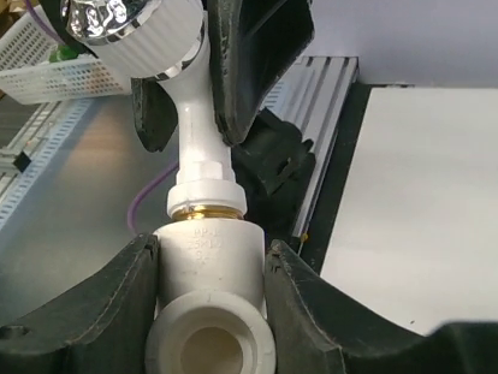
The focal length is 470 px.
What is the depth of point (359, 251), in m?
0.53
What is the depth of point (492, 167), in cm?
54.4
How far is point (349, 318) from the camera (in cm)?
8.3
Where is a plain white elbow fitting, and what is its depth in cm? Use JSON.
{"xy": [209, 343], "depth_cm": 12.9}
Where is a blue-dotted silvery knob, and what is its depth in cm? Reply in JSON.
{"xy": [131, 6], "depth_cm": 12.5}
